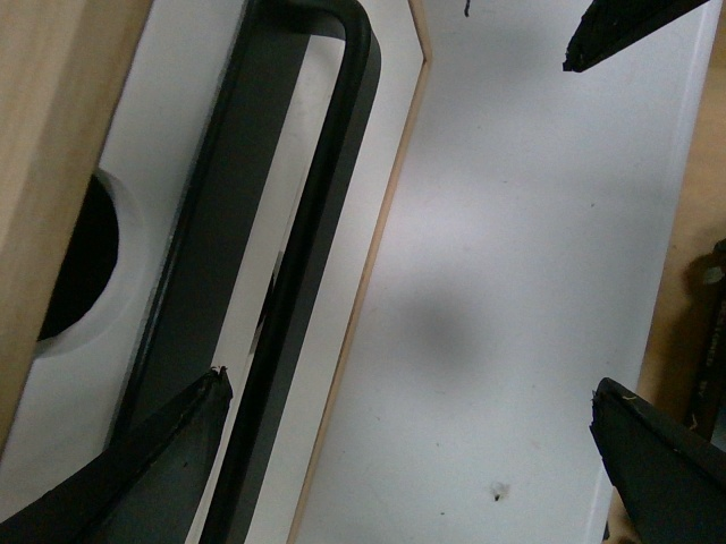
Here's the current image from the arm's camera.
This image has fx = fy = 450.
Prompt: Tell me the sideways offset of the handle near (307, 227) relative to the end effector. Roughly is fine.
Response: 23 millimetres to the left

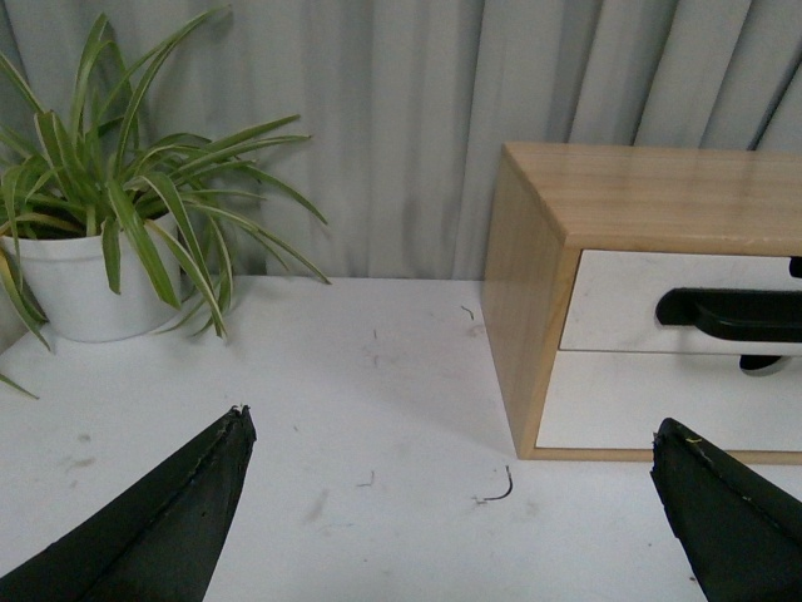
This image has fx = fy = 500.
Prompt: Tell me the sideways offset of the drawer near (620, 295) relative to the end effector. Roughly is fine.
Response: 142 millimetres to the right

